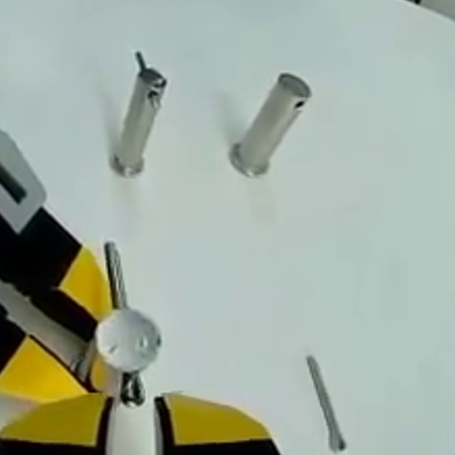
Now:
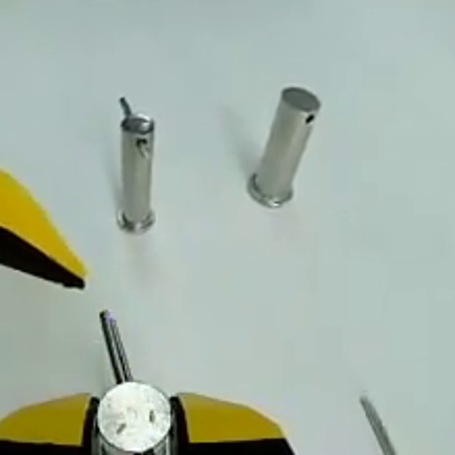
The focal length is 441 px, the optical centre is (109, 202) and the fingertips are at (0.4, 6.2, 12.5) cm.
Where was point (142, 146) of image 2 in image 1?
[152, 98]
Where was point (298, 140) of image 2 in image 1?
[284, 121]
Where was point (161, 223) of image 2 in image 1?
[146, 171]
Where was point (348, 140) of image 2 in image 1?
[329, 132]
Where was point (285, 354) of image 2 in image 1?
[246, 307]
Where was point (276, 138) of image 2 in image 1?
[265, 116]
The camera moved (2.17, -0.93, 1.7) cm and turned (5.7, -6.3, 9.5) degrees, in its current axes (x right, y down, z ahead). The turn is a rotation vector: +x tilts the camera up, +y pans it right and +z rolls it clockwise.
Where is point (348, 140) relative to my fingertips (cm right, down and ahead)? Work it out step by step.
Match in image 1: (329, 132)
Lens distortion: too large to triangulate
Estimated depth ≈ 26.2 cm
Right of the camera ≈ 15.9 cm
Down from the camera ≈ -4.2 cm
Offset = (right, down, depth) - fingertips = (15.9, -4.2, 26.2) - (0.4, 6.2, 12.5) = (15.5, -10.4, 13.7) cm
Between the fingers? no
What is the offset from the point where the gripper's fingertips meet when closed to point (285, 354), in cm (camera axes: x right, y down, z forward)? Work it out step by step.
Match in image 1: (246, 307)
Lens distortion: too large to triangulate
Estimated depth ≈ 17.3 cm
Right of the camera ≈ 7.6 cm
Down from the camera ≈ 6.6 cm
Offset = (right, down, depth) - fingertips = (7.6, 6.6, 17.3) - (0.4, 6.2, 12.5) = (7.2, 0.4, 4.8) cm
Between the fingers? no
